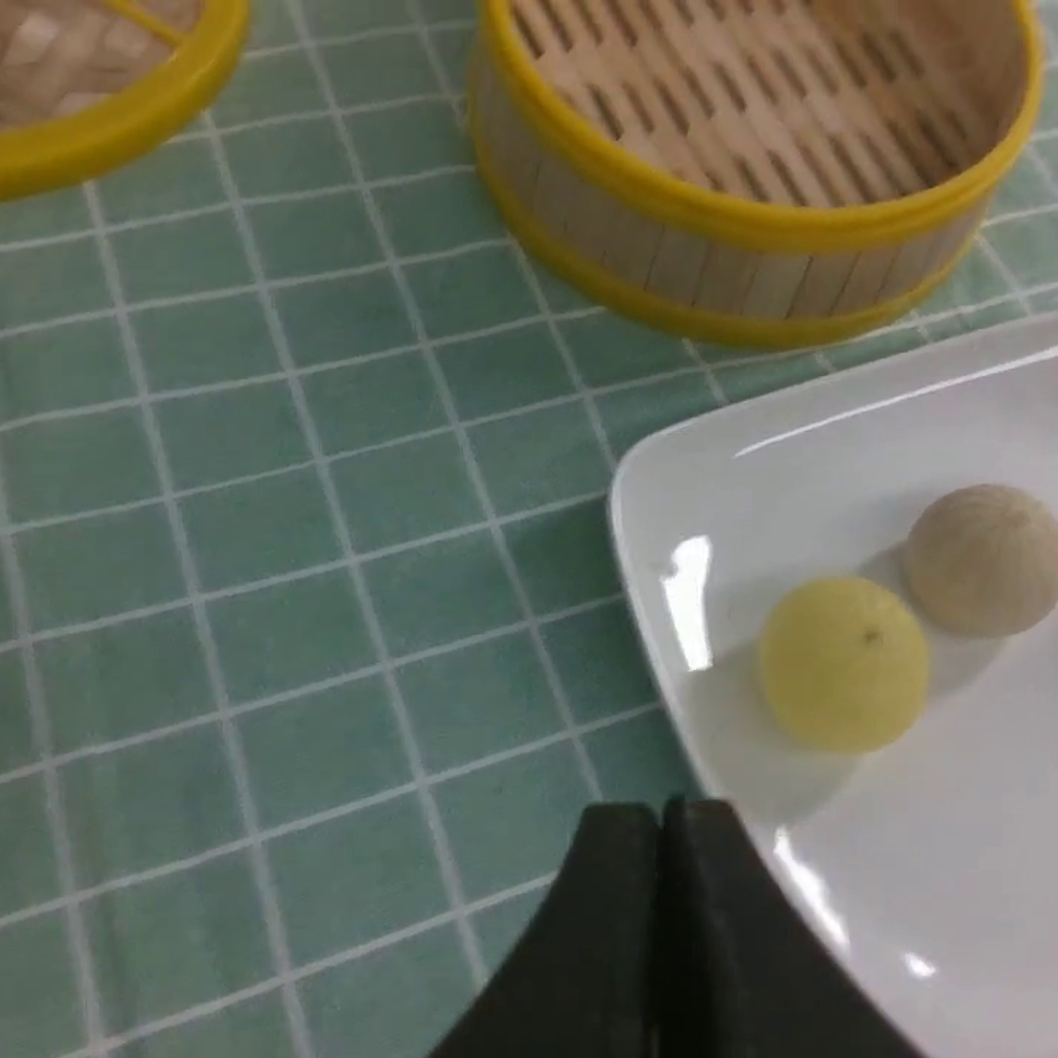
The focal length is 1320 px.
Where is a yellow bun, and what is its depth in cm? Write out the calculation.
Pixel: (841, 637)
Opposite edges: (843, 578), (843, 751)
Span in the image = 751 - 578 = 173 px
Actual span ≈ 5.3 cm
Depth = focal length · actual span / span in the image = 1320 · 5.3 / 173 = 40.4 cm
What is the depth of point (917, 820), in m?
0.408
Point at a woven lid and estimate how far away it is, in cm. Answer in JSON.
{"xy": [5, 63], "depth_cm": 48.3}
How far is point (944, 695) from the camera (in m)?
0.433
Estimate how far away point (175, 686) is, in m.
0.392
